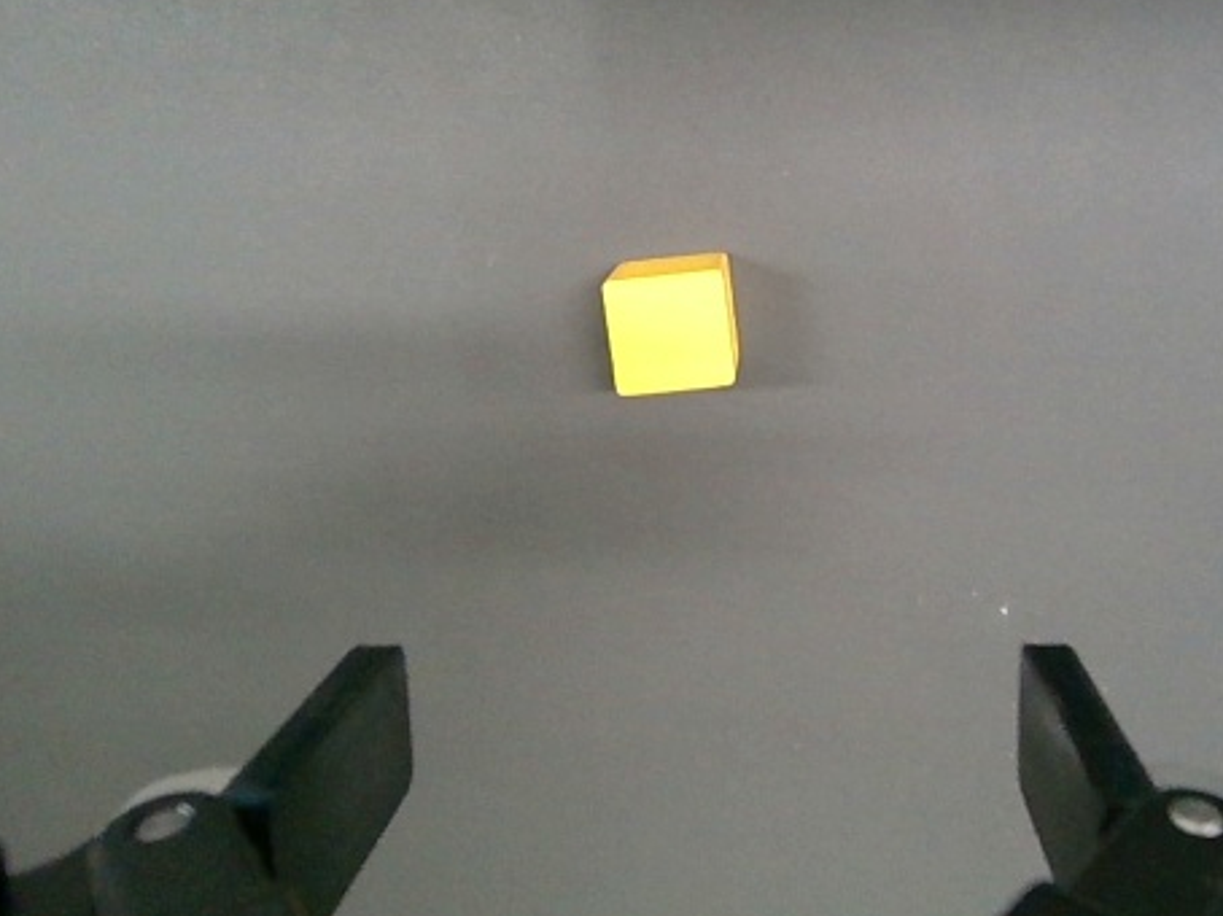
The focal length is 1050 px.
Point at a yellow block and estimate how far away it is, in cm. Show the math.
Position in the image: (666, 308)
Opposite edges: (664, 260), (678, 391)
Apparent size = sqrt((678 - 664)^2 + (391 - 260)^2) = 132 px
Actual size ≈ 5.5 cm
Depth = focal length * actual size / apparent size = 1050 * 5.5 / 132 = 43.8 cm
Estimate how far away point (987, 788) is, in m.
0.529
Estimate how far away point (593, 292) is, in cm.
48.1
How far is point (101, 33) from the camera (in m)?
0.461
